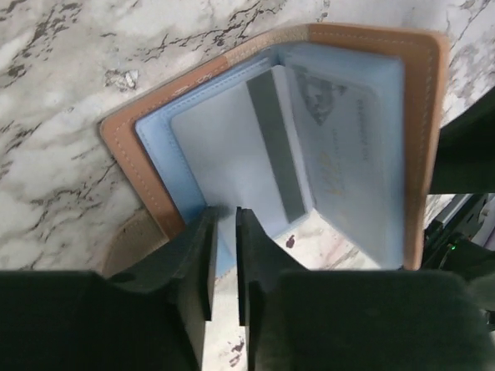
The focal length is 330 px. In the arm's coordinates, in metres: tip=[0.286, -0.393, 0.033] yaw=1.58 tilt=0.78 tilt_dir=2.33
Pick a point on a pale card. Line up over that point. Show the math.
Pale card: at (222, 154)
Going straight down, the gripper lands at: (220, 211)
Offset right in the image ~ 0.001 m
Offset up in the image ~ 0.029 m
Image right, in the arm's axes = (cos(yaw), sin(yaw)) = (cos(1.58), sin(1.58)) = (-0.009, 1.000)
Image up, in the arm's axes = (-sin(yaw), cos(yaw)) = (-1.000, -0.009)
Move = offset right * image right + offset up * image up = 0.001 * (-0.009, 1.000) + 0.029 * (-1.000, -0.009) = (-0.029, 0.001) m
Goal = tip + move = (0.286, -0.393) + (-0.029, 0.001) = (0.257, -0.392) m
Length of the move = sqrt((-0.029)**2 + 0.001**2) = 0.029 m
Lined up already (within 0.02 m)? 0.029 >= 0.02, so no
